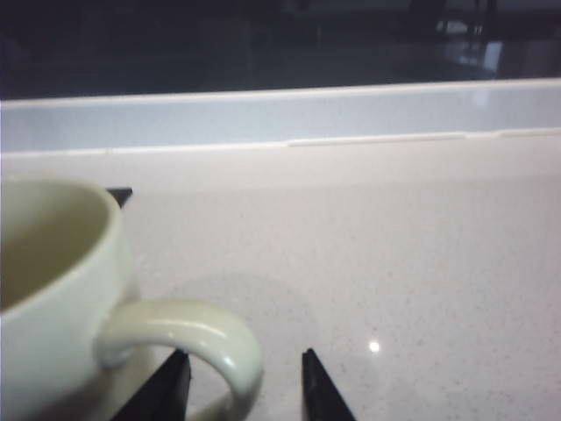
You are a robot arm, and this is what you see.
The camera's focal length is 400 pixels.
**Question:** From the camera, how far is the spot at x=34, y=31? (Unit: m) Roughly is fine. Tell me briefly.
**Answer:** Approximately 0.40 metres.

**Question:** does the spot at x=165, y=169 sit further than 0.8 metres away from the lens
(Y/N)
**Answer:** N

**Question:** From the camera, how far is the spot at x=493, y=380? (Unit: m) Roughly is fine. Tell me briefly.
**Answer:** Approximately 0.16 metres.

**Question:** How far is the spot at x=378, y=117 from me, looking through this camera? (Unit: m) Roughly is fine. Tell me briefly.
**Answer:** The depth is 0.43 metres.

